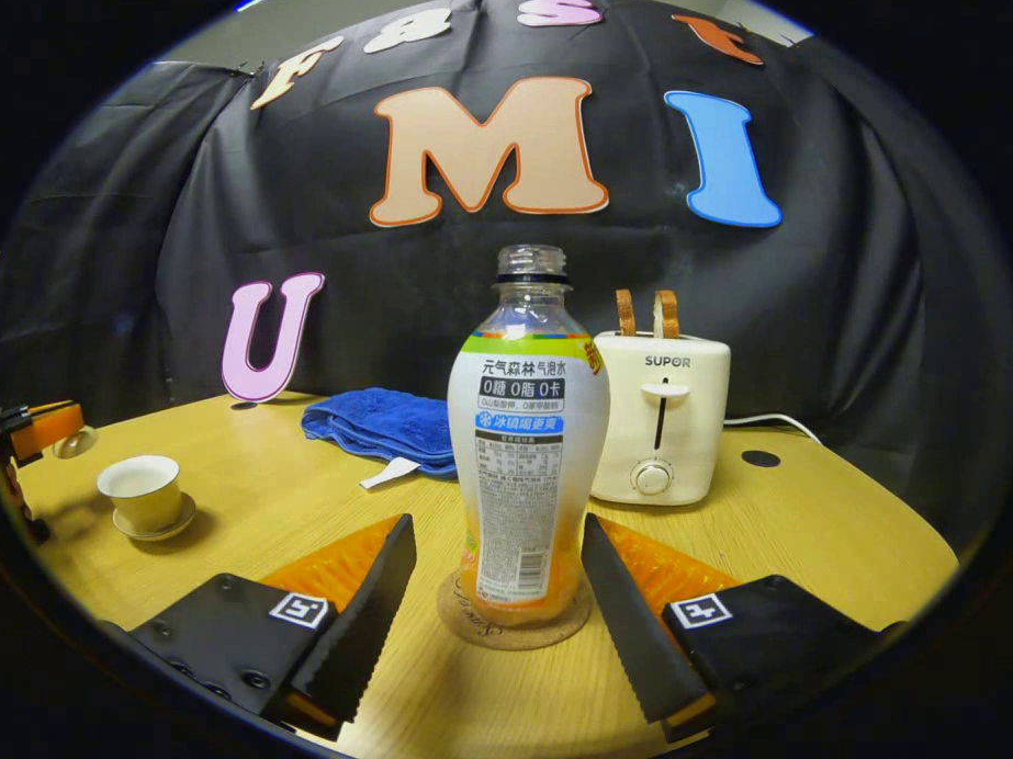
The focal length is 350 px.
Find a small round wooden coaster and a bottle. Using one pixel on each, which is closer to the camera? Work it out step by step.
Small round wooden coaster: pixel (483, 634), depth ~ 14.4 cm
Bottle: pixel (527, 393), depth ~ 11.0 cm
Compare the depths: 11.0 < 14.4
Closer: bottle
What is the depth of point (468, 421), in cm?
12.0
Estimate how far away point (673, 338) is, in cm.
34.4
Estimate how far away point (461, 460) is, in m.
0.129
